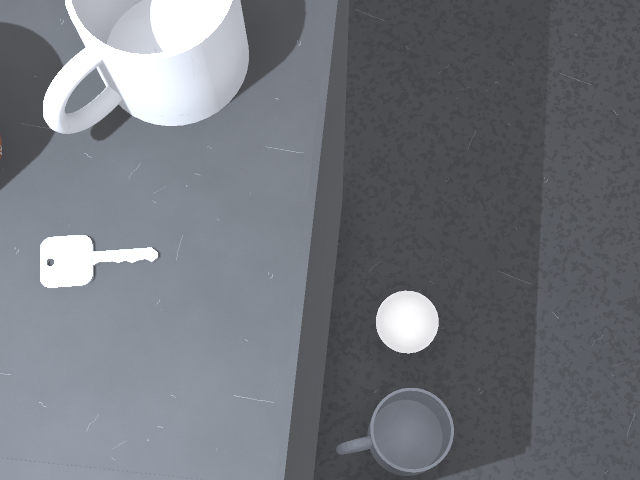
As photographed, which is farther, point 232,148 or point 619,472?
point 619,472

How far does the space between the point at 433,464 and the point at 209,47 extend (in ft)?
2.115

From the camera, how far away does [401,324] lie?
1041mm

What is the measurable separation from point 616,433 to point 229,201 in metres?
0.724

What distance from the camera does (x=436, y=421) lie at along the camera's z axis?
107.4 centimetres

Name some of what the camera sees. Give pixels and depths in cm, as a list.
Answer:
- ball [407,321]: 104.0 cm

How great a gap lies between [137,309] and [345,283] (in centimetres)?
65.3

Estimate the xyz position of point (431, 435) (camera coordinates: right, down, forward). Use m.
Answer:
(0.122, 0.213, 1.070)

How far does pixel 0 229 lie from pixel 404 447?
2.195 ft

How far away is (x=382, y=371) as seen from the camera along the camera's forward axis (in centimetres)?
109.4

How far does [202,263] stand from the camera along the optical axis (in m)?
0.486

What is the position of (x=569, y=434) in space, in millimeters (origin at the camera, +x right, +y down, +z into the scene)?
(273, 213, 1072)

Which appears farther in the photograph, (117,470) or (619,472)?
(619,472)

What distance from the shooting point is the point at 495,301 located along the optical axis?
1.114 meters

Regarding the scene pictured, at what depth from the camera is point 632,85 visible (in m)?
1.186

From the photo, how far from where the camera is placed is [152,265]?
486mm

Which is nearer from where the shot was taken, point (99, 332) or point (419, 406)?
point (99, 332)

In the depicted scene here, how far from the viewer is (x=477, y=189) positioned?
3.778 ft
